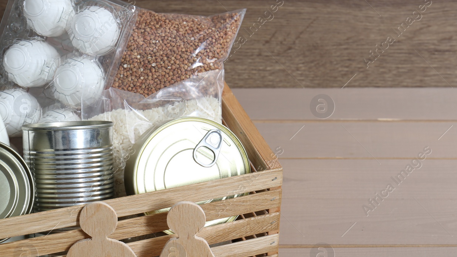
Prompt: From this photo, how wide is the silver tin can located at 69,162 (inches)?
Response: 2.9 in

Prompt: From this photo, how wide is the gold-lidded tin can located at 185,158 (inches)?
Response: 3.7 in

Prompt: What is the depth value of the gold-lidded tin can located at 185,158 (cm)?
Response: 60.1 cm

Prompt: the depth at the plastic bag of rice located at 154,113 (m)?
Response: 0.658 m

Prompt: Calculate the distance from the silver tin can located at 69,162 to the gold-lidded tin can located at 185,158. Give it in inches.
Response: 3.9 in

